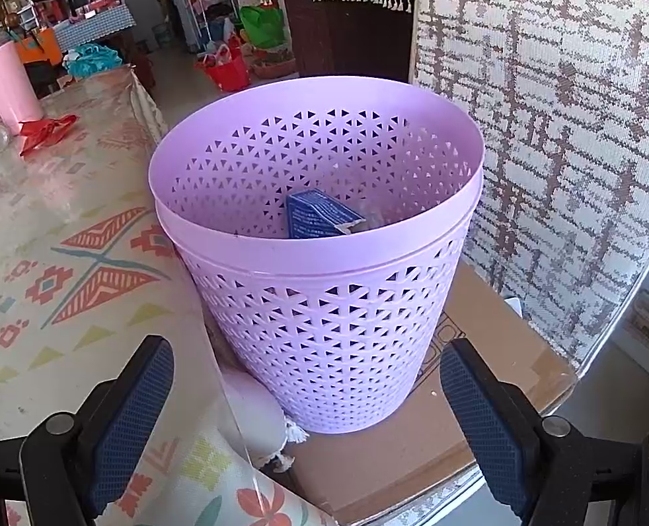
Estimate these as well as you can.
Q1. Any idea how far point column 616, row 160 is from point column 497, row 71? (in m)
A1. 0.176 metres

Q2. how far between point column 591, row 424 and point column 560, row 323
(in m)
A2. 0.567 metres

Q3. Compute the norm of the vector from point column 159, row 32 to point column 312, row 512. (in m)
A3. 5.061 metres

